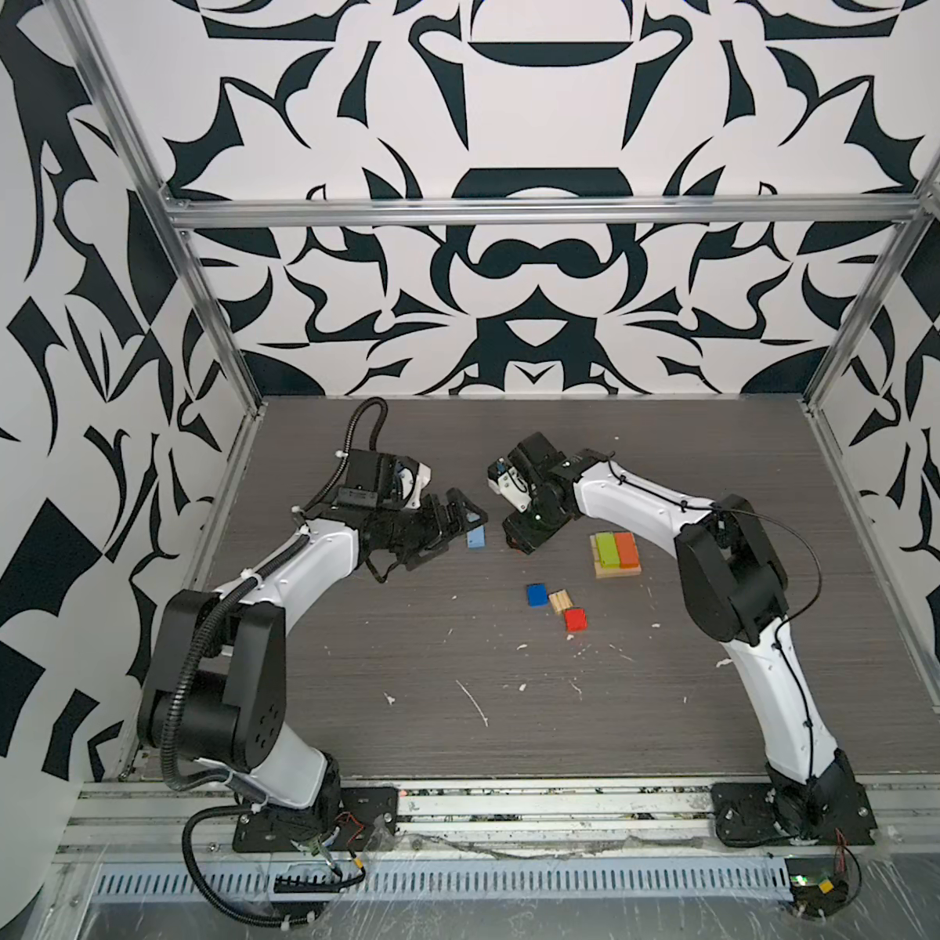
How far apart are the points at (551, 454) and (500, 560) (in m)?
0.254
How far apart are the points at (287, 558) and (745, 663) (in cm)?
48.2
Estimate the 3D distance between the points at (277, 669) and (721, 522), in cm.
45.5
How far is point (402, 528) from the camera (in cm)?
78.4
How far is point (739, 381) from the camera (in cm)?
125.9
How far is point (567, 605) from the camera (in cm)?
93.3
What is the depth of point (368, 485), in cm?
73.1
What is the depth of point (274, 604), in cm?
49.3
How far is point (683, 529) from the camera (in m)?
0.609
